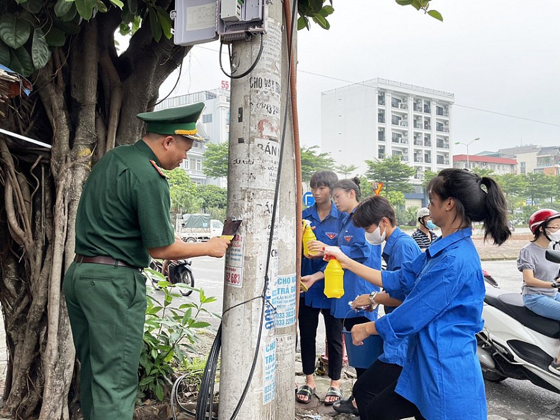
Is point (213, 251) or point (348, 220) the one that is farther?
point (348, 220)

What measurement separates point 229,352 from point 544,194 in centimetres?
5543

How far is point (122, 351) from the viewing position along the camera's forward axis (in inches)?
83.4

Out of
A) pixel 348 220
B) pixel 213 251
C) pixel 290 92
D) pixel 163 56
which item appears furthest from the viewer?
pixel 348 220

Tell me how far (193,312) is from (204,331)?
251 cm

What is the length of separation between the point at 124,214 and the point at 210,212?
38506 mm

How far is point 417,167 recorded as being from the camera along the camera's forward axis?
62.0 meters

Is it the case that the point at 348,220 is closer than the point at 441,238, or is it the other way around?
the point at 441,238

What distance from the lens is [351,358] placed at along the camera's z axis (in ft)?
9.48

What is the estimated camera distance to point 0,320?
239 inches

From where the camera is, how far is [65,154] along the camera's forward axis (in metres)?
2.87

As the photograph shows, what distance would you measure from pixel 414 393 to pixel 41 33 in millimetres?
2713

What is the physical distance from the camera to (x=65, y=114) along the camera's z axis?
9.61 feet

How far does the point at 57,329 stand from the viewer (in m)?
2.73

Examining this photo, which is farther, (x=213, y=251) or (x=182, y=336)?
(x=182, y=336)

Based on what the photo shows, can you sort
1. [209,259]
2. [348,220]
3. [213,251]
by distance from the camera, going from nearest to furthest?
1. [213,251]
2. [348,220]
3. [209,259]

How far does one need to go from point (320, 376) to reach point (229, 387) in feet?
7.71

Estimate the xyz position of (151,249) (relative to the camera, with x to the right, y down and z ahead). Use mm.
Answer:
(-583, 178, 2123)

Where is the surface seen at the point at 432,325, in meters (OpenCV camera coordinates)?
(0.65, 0.49, 2.01)

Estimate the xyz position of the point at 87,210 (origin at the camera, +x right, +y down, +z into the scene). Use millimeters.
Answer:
(-899, 0, 2184)

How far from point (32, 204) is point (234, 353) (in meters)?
1.74

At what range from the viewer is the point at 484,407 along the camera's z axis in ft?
6.60

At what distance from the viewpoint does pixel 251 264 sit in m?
2.11
